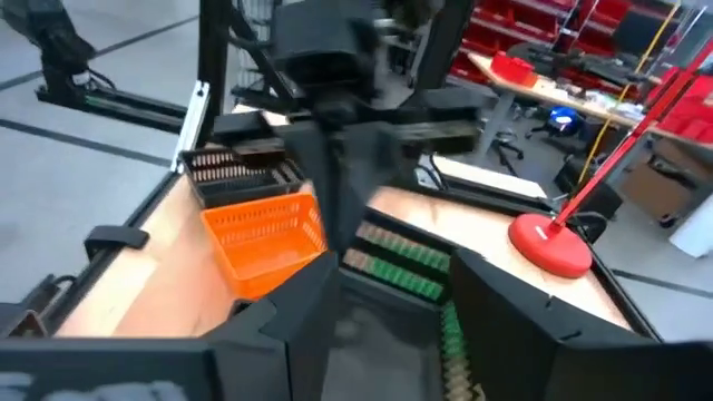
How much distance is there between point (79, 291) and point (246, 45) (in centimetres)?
37.3

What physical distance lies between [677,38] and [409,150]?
4924 millimetres

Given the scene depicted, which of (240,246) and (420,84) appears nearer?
(240,246)

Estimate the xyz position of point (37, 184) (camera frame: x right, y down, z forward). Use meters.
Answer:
(-1.361, -0.081, 1.534)

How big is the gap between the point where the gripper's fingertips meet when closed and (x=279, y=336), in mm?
55

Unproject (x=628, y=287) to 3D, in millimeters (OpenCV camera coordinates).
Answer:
(1527, 475, 2020)

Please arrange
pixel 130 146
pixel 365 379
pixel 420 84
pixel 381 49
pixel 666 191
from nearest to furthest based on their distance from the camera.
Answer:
1. pixel 381 49
2. pixel 365 379
3. pixel 420 84
4. pixel 130 146
5. pixel 666 191

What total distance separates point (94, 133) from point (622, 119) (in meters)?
3.03

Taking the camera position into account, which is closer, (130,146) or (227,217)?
(227,217)

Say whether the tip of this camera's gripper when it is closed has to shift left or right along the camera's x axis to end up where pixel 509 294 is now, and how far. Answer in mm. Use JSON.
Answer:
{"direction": "right", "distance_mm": 22}

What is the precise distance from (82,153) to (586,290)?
6.996ft

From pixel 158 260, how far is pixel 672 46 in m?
4.91

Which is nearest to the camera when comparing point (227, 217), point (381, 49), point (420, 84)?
point (381, 49)

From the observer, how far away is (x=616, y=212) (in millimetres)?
2808

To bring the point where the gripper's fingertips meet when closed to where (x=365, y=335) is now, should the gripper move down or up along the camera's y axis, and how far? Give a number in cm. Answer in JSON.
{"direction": "down", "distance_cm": 12.9}

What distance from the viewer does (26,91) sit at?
2.07m

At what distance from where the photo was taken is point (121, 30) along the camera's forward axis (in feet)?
10.06

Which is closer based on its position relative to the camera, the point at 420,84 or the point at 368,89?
the point at 368,89

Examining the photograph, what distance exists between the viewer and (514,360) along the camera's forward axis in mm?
71

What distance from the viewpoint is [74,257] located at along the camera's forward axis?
130.1 cm

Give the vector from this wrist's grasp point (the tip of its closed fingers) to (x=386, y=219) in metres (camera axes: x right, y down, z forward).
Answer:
(0.025, 0.002, 0.330)

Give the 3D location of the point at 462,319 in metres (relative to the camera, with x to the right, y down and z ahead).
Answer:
(0.028, 0.031, 0.096)

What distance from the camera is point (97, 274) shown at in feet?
1.24

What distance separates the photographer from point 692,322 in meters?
1.93

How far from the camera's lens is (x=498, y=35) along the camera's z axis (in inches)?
136.68

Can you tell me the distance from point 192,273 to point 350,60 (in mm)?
322

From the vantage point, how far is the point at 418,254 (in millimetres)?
446
